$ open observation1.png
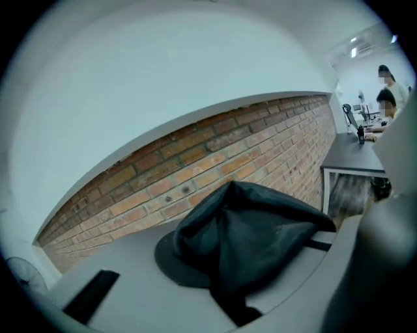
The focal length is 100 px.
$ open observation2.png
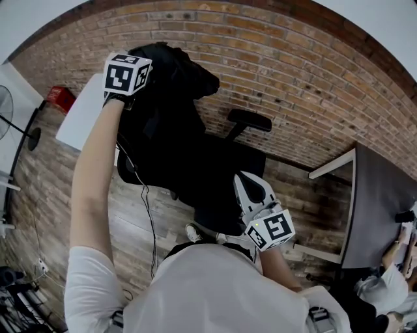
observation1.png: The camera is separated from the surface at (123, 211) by 332 mm.
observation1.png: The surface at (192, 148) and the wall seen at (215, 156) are 99 mm apart.
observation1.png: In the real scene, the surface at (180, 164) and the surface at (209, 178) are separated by 135 mm, point to point.
